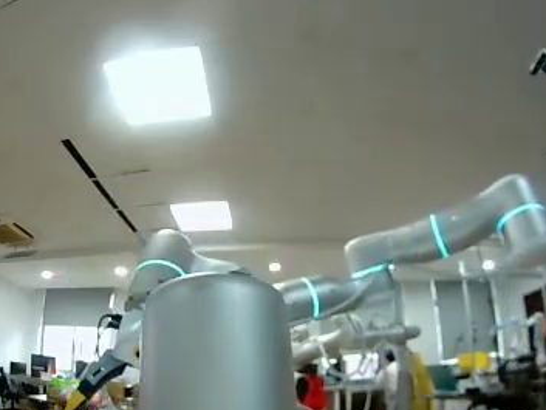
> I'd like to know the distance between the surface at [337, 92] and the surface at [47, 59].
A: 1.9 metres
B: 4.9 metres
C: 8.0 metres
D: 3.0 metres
A
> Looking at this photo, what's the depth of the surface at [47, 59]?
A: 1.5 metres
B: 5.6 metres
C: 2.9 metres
A
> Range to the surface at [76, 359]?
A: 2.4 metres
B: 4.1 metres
B
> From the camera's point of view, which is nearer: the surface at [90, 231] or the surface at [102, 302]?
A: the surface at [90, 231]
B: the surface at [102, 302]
A
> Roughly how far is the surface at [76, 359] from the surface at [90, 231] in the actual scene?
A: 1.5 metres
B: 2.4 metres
B
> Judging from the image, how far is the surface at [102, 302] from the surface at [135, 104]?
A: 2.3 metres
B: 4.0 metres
B
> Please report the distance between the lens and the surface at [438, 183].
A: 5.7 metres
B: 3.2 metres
B
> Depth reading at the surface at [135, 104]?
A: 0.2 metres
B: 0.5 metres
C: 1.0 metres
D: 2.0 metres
D
